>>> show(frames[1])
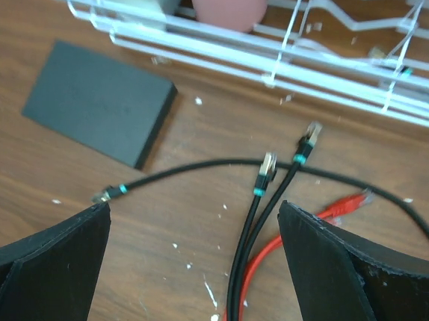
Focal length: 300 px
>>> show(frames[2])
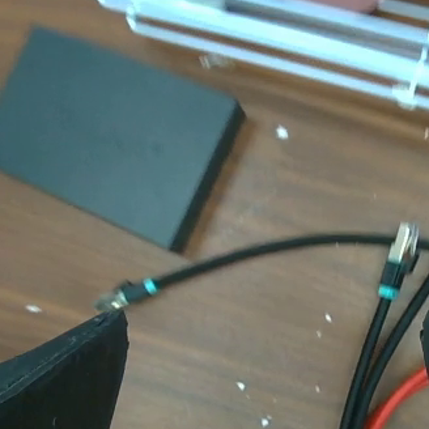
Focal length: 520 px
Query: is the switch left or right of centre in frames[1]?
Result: Left
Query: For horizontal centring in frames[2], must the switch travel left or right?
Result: Right
